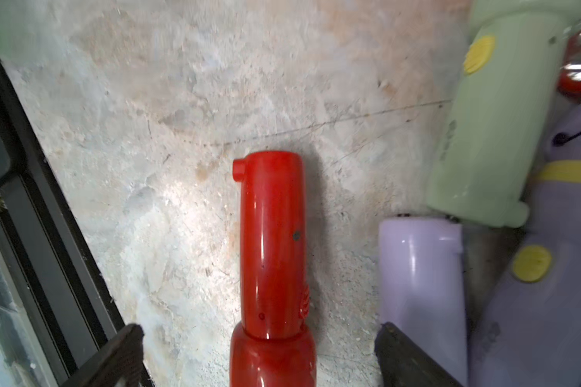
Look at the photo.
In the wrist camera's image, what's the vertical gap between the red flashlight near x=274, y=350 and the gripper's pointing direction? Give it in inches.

Moving 1.2 in down aligns it.

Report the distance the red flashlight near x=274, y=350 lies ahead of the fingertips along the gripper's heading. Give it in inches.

About 0.7 in, forward only.

